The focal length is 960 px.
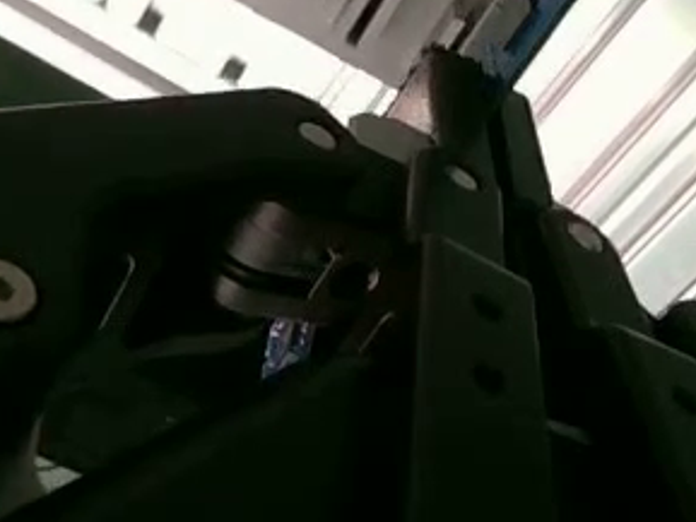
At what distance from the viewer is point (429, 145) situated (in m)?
0.131

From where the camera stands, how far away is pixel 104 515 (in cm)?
6.7

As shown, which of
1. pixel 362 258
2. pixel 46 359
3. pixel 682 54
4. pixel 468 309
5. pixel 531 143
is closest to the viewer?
pixel 46 359

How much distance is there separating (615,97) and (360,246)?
0.307 m

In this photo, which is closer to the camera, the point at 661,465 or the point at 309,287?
the point at 661,465

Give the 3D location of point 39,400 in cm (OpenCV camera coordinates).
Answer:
(-2.4, 1.1, 7.6)

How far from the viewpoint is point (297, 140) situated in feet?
0.372

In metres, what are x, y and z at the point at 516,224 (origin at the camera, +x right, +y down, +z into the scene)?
(0.024, -0.005, 0.133)

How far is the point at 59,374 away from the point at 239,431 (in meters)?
0.015

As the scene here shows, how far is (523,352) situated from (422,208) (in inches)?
1.02

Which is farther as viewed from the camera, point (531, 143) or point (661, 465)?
point (531, 143)

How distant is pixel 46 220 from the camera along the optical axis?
3.36 inches

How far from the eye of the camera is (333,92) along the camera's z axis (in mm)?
407

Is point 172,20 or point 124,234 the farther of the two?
point 172,20

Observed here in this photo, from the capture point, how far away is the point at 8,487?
76 mm

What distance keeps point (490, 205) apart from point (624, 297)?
2.1cm

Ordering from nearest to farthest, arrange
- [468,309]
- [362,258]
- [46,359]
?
[46,359]
[468,309]
[362,258]

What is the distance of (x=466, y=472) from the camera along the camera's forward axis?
76mm

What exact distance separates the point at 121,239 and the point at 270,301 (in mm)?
23

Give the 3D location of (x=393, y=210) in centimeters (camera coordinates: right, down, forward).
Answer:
(0.6, -0.6, 11.9)

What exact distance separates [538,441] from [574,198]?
1.167ft

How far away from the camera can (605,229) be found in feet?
1.420

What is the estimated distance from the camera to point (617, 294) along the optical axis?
0.398 feet
